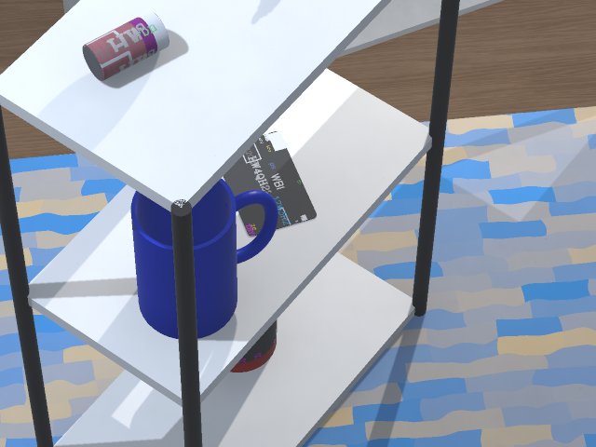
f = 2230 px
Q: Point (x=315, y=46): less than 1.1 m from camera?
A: nope
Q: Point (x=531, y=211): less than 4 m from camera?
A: yep
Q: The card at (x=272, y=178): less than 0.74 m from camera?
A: nope
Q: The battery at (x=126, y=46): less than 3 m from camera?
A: yep
